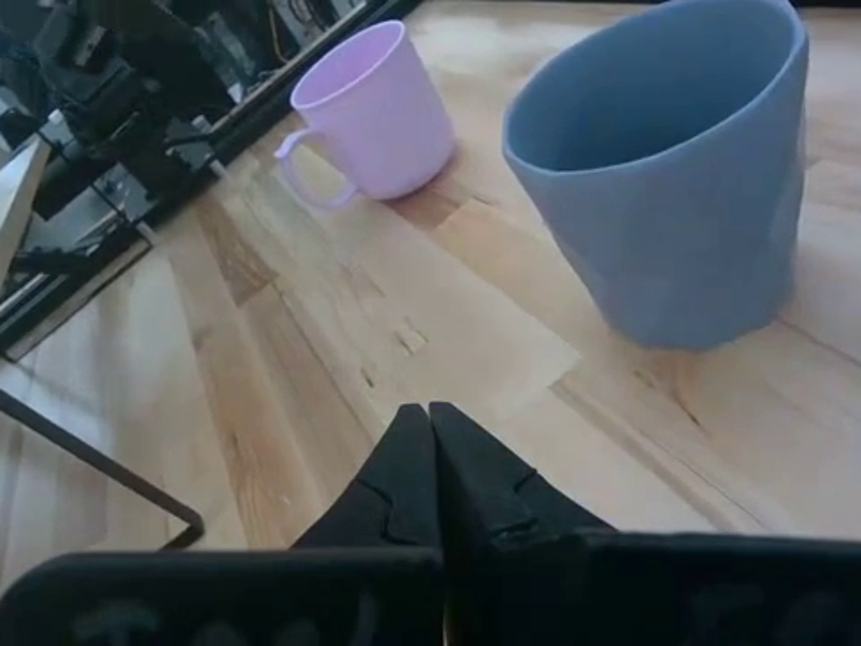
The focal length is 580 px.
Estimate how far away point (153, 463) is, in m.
0.37
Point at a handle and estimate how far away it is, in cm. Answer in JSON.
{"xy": [305, 133], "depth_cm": 37.4}
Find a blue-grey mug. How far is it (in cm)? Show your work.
Pixel: (678, 268)
Opposite edges: (511, 165), (803, 176)
Apparent size = sqrt((803 - 511)**2 + (176 - 165)**2) = 292 px
Physical size ~ 8.7 cm
Distance = focal length * physical size / apparent size = 580 * 8.7 / 292 = 17.3 cm
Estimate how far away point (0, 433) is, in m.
0.53
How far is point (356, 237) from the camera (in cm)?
41.0
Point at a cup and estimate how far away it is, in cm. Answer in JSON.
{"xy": [365, 97], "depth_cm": 34.6}
